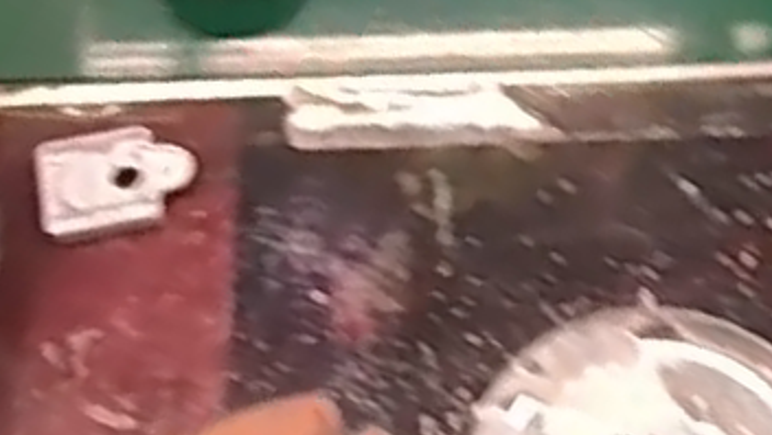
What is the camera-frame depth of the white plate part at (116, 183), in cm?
54.9
